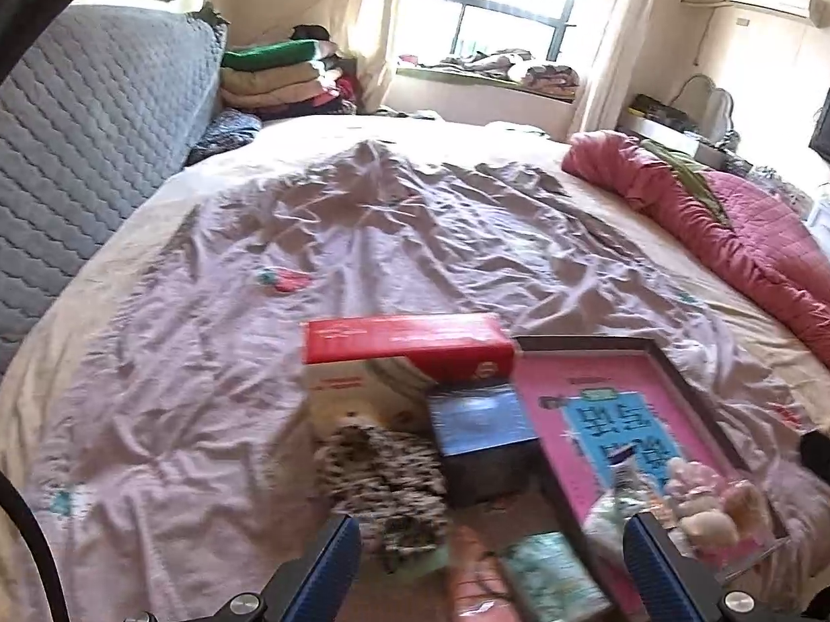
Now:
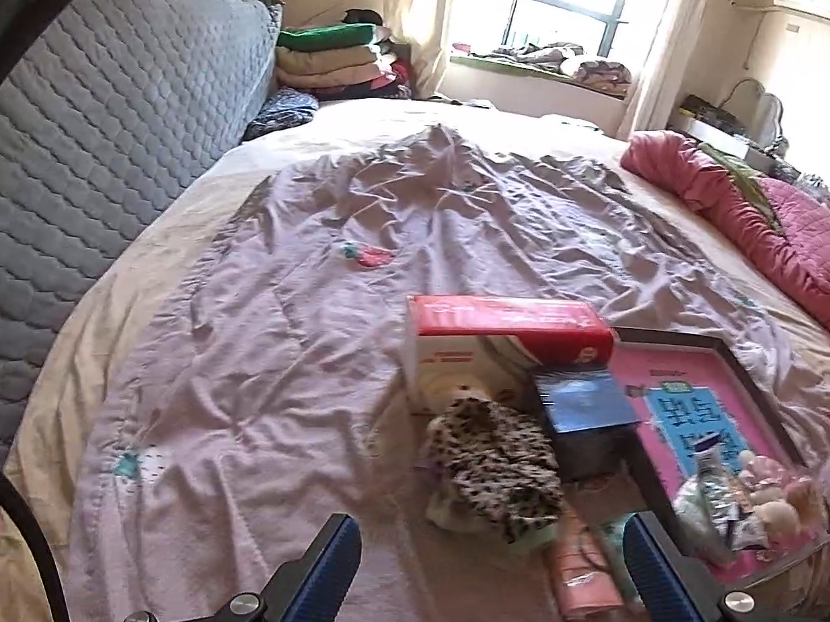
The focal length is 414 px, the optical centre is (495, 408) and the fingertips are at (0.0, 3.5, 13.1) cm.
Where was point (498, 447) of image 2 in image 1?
[380, 474]
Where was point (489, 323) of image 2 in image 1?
[378, 346]
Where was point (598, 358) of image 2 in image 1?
[499, 372]
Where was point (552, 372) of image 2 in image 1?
[447, 391]
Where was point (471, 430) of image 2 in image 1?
[355, 458]
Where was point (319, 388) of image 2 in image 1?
[228, 420]
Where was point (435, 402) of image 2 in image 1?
[325, 430]
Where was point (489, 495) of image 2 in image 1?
[364, 525]
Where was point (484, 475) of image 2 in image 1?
[361, 505]
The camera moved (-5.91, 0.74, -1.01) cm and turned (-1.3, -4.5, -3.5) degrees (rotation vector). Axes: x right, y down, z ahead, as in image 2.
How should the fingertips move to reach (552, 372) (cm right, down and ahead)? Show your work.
Same point in image 1: (447, 391)
Lens distortion: small
With the camera's turn undone = (447, 391) rotated by (1.3, 4.5, 3.5) degrees = (481, 380)
Shift in x = 481 − 552 = -71 px
Pixels from centre = 481 − 495 = -14 px
Depth = (focal length × move right − pixels from centre × move ahead) / shift = (414 × (-5.91) − (-14) × (-1.01)) / (-71) = (-2446.74 − 14.14) / (-71) = -2460.88 / (-71) = 34.7 cm
Right of the camera ≈ 4.9 cm
Down from the camera ≈ -3.1 cm
From the fingertips = (right, down, depth) − fingertips = (4.9, -3.1, 34.7) − (0.0, 3.5, 13.1) = (4.9, -6.6, 21.6) cm
Between the fingers? no
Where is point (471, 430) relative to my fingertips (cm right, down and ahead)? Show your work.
Same point in image 1: (355, 458)
Lens distortion: too large to triangulate
Depth by eye ≈ 28.1 cm
Right of the camera = (x − centre x) × depth / focal length = (471 − 495) × 28.1 / 414 = -1.6 cm
Down from the camera = (y − centre y) × depth / focal length = (430 − 408) × 28.1 / 414 = 1.5 cm
From the fingertips = (right, down, depth) − fingertips = (-1.6, 1.5, 28.1) − (0.0, 3.5, 13.1) = (-1.6, -2.0, 15.0) cm
Between the fingers? no
